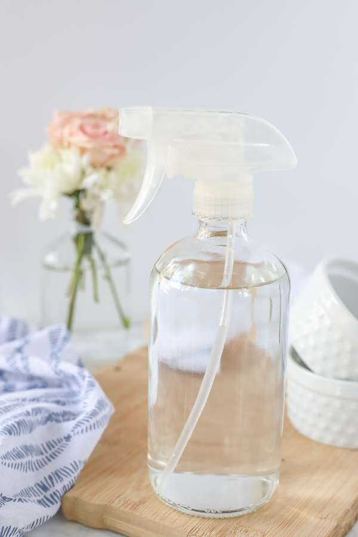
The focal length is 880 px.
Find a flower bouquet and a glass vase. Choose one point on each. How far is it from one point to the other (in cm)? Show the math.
Flower bouquet: pixel (89, 188), depth ≈ 63.4 cm
Glass vase: pixel (88, 288), depth ≈ 68.8 cm
Difference across the image ≈ 7.4 cm
Depth difference = 68.8 - 63.4 = 5.4 cm
Distance = √(difference across the image² + depth difference²) = √(7.4² + 5.4²) = 9.2 cm
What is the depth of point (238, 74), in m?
0.703
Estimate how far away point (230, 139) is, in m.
0.444
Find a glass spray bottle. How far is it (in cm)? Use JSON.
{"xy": [215, 315], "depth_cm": 46.8}
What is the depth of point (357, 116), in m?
0.689
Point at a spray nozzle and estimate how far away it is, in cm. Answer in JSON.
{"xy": [206, 156], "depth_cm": 44.7}
